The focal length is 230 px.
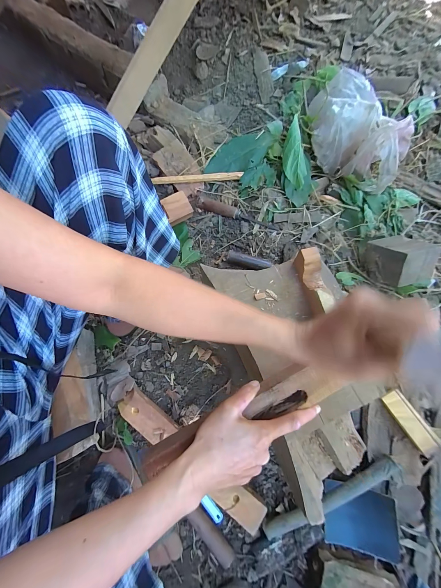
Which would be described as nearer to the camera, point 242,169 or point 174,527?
point 174,527

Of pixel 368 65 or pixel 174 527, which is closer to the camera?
pixel 174 527

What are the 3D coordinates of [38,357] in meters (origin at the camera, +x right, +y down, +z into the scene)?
(-0.257, 0.090, 0.327)

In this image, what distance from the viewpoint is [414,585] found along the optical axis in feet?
1.384

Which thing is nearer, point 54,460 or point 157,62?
point 54,460

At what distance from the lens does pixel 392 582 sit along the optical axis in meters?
0.415

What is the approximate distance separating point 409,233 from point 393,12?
1.045 meters

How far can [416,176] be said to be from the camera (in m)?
0.704

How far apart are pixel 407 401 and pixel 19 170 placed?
0.702 meters

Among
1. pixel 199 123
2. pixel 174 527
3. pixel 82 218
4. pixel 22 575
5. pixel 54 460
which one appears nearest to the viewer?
pixel 22 575

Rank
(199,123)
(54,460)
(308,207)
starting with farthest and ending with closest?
(199,123) > (308,207) > (54,460)

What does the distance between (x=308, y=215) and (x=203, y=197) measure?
300mm

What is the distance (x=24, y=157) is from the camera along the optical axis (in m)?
0.234

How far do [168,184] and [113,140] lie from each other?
1.400ft

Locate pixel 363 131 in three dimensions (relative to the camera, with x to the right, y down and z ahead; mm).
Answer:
(348, -396, 561)

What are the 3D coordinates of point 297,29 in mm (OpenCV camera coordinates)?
(286, -982, 856)

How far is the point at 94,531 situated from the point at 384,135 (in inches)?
33.14

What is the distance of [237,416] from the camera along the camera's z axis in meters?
0.275

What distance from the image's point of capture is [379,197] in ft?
2.079

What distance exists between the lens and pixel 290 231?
24.73 inches

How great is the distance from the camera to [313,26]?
88.3cm

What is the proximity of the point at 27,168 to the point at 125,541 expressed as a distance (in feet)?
1.208

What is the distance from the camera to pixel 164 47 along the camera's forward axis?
0.470m
